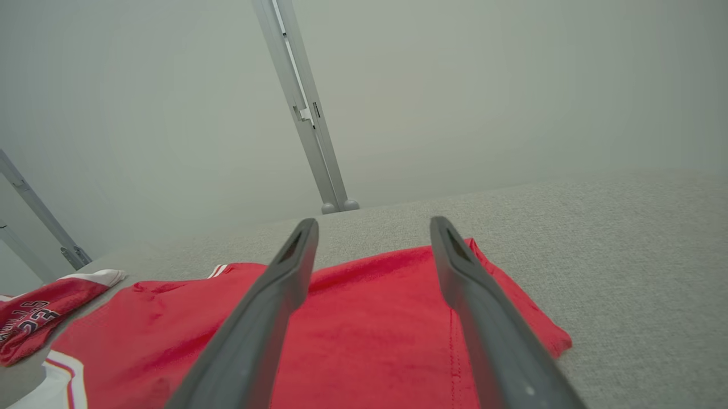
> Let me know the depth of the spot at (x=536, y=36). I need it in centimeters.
~52.2cm
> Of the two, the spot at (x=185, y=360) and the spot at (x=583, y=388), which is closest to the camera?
The spot at (x=583, y=388)
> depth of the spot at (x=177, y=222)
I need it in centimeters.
~87.7cm
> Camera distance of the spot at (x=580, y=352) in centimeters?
~17.7cm
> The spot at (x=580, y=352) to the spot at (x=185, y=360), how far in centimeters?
~29.4cm
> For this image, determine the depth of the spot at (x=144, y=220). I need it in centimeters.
~89.2cm
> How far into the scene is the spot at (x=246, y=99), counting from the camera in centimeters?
~65.8cm
